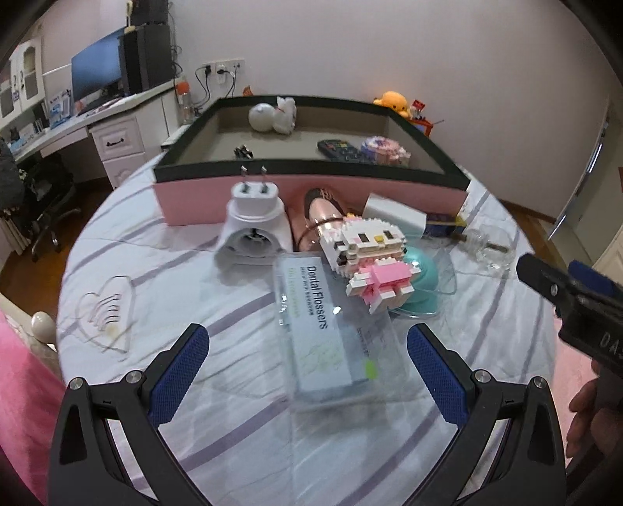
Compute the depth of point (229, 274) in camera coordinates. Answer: 162 mm
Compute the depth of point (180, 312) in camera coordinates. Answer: 139 mm
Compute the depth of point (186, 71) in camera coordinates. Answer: 945 mm
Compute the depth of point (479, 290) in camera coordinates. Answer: 166 mm
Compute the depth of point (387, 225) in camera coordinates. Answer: 127 mm
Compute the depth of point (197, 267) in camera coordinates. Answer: 163 mm
